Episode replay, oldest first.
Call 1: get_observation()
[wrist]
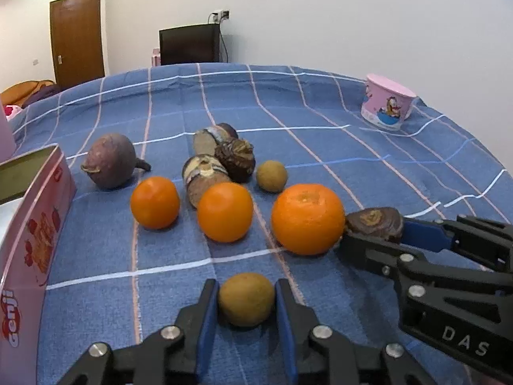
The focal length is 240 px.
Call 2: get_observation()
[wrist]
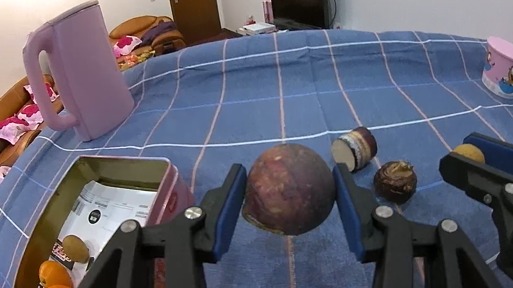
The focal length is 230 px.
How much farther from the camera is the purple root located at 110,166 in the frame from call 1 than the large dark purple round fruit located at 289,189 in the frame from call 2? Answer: 72 millimeters.
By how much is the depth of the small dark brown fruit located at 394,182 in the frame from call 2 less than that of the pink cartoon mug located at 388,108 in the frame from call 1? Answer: 181 millimeters.
